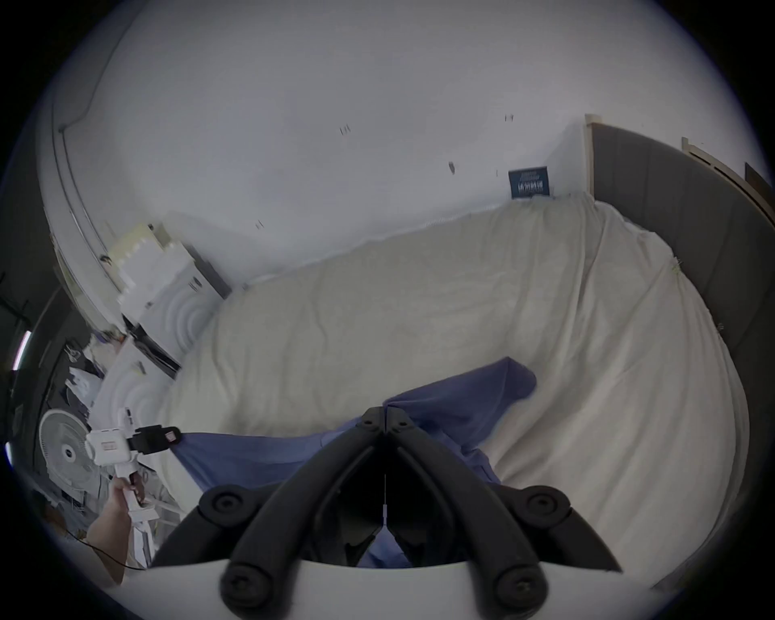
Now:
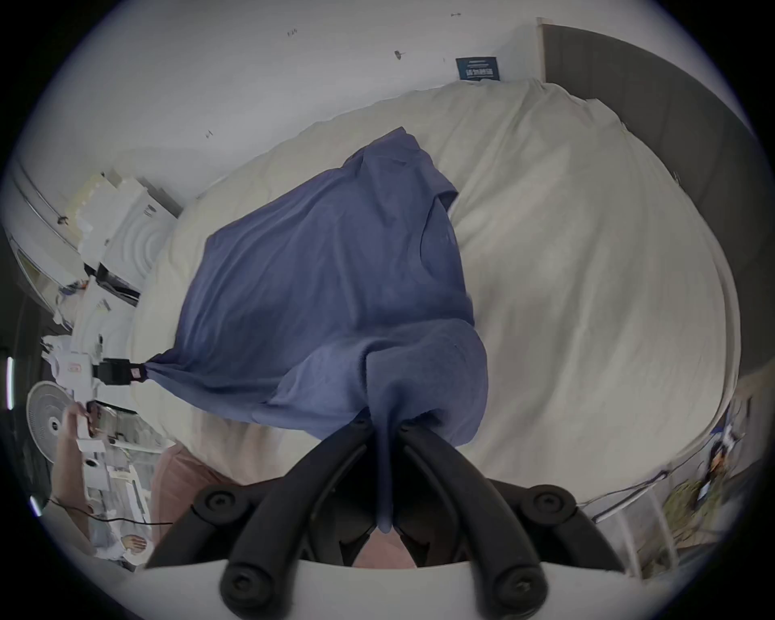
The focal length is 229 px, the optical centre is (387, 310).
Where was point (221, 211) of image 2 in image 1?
[272, 329]
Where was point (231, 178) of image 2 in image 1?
[281, 283]
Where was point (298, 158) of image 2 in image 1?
[354, 294]
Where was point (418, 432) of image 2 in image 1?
on the gripper
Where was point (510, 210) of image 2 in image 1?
[568, 431]
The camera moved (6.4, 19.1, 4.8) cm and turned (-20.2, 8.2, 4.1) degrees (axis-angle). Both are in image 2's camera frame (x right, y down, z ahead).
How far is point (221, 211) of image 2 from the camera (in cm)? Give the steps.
Same point in image 1: (272, 329)
Lens distortion: too large to triangulate
Depth by eye ≈ 60.1 cm
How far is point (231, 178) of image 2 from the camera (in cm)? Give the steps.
Same point in image 1: (281, 283)
Lens distortion: too large to triangulate
Depth by eye ≈ 76.9 cm
